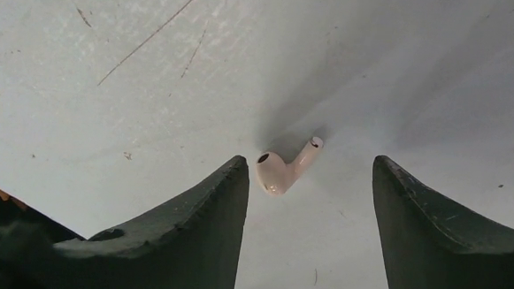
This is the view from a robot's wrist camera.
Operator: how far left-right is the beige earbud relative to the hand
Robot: 1.2 centimeters left
